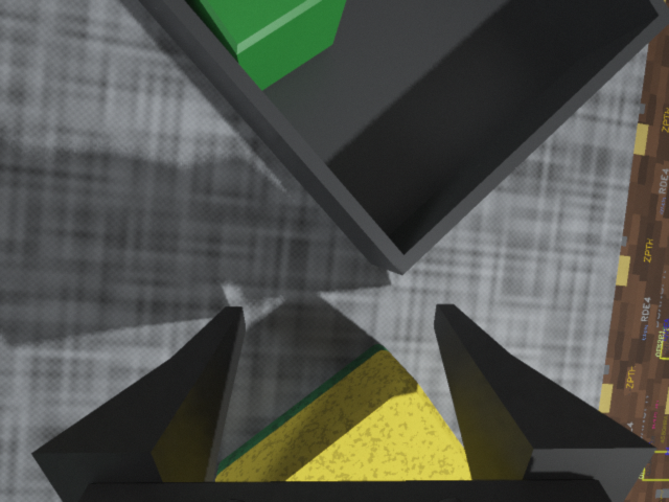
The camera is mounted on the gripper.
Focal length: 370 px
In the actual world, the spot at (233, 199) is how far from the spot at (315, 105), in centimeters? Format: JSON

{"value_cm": 4.2}

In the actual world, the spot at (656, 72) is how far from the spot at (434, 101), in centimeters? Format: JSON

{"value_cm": 115.1}

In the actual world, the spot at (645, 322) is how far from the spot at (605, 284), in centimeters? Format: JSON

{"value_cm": 106.3}

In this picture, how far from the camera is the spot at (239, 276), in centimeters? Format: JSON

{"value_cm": 12.6}

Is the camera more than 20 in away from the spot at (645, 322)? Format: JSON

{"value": true}

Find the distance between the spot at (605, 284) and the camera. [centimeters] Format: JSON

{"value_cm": 14.9}

